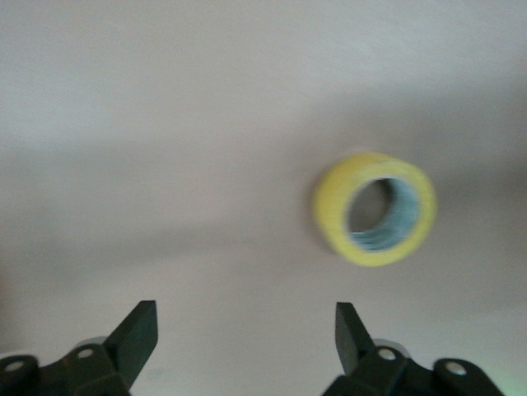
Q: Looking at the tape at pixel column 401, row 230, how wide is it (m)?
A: 0.128
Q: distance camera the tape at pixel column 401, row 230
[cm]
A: 34.0
